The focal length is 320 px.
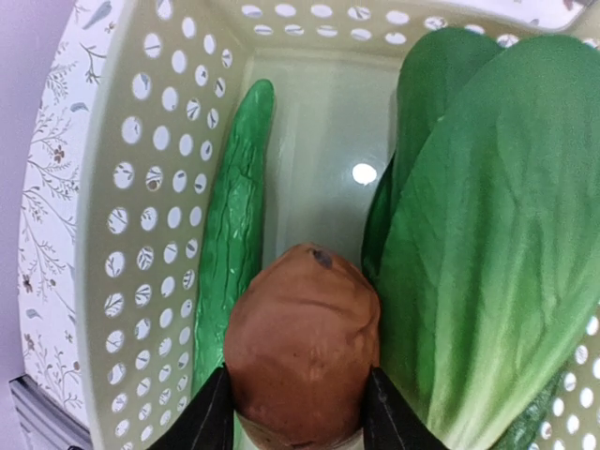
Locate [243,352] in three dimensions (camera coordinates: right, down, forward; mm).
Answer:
(-15, 38, 85)

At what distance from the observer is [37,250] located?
0.203 meters

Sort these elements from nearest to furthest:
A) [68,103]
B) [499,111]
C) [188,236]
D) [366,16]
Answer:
[499,111] < [366,16] < [188,236] < [68,103]

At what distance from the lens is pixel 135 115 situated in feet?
0.297

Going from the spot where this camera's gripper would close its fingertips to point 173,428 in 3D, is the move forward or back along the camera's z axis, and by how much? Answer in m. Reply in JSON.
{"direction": "back", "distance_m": 0.035}

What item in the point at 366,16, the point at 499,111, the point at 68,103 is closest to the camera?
the point at 499,111

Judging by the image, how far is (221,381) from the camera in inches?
3.23

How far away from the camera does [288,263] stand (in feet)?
0.316

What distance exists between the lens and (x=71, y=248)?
191 mm

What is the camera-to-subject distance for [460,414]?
7.8 centimetres

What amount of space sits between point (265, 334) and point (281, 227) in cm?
7.3

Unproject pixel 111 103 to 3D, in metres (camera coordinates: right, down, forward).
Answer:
(-0.056, -0.035, 0.080)

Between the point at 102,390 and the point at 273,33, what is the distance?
0.536 feet

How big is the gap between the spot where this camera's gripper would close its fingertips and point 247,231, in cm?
6.7

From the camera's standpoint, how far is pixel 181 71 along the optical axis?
0.345 ft

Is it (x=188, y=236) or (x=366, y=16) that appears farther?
(x=188, y=236)

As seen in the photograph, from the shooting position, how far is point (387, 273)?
0.095m

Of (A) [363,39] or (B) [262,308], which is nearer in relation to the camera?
(B) [262,308]

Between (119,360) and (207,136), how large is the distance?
99 millimetres

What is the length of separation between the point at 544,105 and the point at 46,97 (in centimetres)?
31.4

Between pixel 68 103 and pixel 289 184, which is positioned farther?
pixel 68 103

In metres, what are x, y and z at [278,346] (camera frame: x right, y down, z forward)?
(-0.005, 0.034, 0.081)

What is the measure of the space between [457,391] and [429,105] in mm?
86

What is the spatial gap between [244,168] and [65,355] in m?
0.228

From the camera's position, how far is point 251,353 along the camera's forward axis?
8.3cm

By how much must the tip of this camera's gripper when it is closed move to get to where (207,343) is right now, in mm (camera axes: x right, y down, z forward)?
(-42, 6, 45)

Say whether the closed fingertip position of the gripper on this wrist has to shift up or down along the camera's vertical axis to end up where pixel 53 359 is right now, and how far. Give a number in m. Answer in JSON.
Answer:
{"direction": "down", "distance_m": 0.071}
